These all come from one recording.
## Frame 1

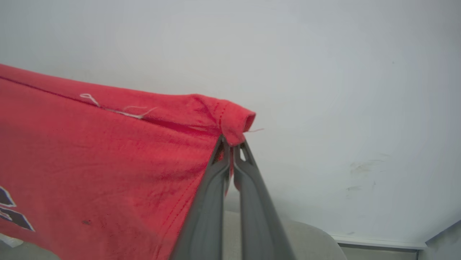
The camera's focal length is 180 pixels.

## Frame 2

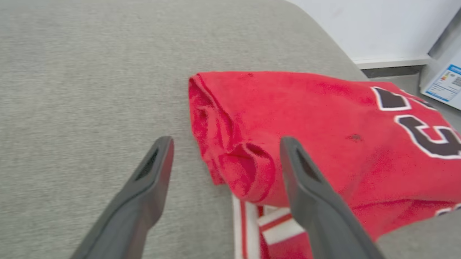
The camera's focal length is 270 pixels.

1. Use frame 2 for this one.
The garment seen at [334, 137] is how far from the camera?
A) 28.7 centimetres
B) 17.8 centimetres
B
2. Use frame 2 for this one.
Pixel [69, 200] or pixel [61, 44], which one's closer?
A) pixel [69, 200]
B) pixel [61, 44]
A
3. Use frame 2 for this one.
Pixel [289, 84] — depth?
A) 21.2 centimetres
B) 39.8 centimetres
A
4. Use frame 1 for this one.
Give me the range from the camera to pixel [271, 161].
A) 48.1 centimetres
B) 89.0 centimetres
A
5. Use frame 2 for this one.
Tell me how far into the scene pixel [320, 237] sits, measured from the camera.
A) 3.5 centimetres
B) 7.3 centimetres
B
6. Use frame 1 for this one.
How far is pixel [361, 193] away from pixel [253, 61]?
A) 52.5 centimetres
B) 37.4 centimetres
A
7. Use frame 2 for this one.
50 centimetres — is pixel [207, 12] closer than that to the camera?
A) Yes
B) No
A
